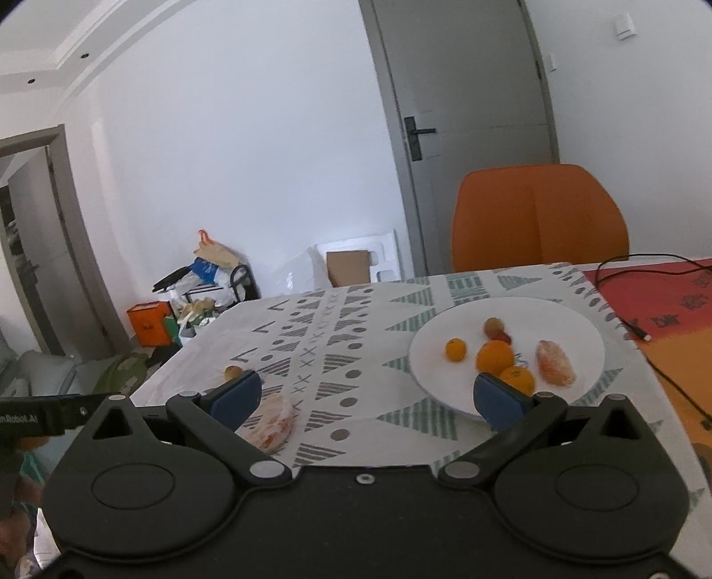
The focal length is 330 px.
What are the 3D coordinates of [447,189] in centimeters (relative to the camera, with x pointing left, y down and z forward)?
(-42.7, -55.5, 165.2)

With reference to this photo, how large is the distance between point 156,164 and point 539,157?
2.413 meters

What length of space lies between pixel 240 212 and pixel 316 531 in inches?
82.27

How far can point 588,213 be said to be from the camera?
69.1 centimetres

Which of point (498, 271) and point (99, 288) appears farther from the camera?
point (99, 288)

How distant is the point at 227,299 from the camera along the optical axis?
1914 mm

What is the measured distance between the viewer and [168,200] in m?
1.955

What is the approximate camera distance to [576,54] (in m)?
0.895

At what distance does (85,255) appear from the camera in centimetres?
200.2

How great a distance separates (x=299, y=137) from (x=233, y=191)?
538 millimetres

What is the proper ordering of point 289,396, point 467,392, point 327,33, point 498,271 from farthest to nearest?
point 327,33
point 498,271
point 289,396
point 467,392

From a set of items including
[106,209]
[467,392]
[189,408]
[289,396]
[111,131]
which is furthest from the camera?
[106,209]

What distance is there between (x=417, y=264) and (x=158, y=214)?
72.35 inches

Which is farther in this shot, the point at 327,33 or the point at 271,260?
the point at 271,260

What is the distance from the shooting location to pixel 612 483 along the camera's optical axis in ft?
0.139

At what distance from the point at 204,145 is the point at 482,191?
178.2 cm

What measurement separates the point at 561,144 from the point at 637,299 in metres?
1.408

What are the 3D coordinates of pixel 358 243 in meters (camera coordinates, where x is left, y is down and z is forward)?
(0.041, -0.288, 1.844)

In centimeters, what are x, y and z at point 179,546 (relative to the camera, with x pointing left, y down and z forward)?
(2.8, 3.7, 3.3)

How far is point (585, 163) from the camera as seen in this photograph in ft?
3.877

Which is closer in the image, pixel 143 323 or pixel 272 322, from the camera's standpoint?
pixel 272 322

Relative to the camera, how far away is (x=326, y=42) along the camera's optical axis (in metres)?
1.411

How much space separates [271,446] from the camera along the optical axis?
28.9cm
